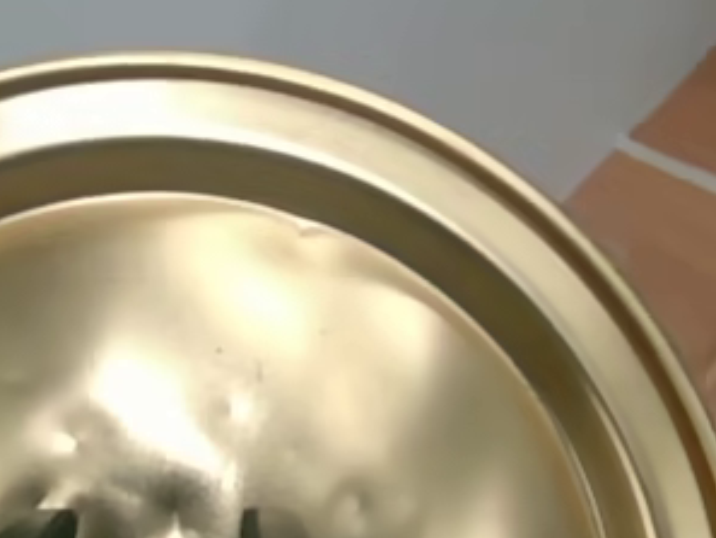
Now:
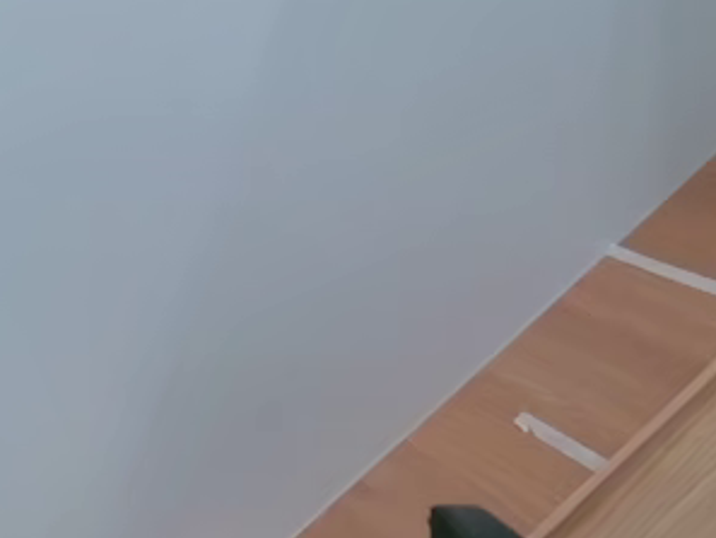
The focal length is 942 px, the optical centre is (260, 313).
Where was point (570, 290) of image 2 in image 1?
[575, 193]
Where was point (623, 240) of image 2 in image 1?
[633, 130]
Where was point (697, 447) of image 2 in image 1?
out of view
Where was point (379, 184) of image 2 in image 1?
[400, 86]
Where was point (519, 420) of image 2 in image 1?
hidden
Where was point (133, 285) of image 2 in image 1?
hidden
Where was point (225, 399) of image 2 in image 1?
hidden
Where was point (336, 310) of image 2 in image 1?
hidden
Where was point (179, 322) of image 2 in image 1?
hidden
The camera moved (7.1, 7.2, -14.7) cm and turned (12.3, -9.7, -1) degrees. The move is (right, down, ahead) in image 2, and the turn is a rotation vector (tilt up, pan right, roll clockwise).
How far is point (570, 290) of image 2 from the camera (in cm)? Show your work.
Match in image 1: (575, 193)
Lens distortion: small
With the camera's turn undone = (575, 193) rotated by (-12.3, 9.7, 1) degrees = (764, 403)
Parallax in x = 764 - 570 = 194 px
Pixels from centre = 764 - 260 = 504 px
Depth = (focal length * move right - pixels from centre * move ahead) / parallax = (942 * 7.1 - 504 * (-14.7)) / 194 = (6688.2 - (-7408.8)) / 194 = 14097 / 194 = 72.7 cm
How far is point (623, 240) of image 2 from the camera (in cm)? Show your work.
Match in image 1: (633, 130)
Lens distortion: small
With the camera's turn undone = (633, 130) rotated by (-12.3, 9.7, 1) degrees = (826, 336)
Parallax in x = 826 - 623 = 203 px
Pixels from centre = 826 - 260 = 566 px
Depth = (focal length * move right - pixels from centre * move ahead) / parallax = (942 * 7.1 - 566 * (-14.7)) / 203 = (6688.2 - (-8320.2)) / 203 = 15008.4 / 203 = 73.9 cm
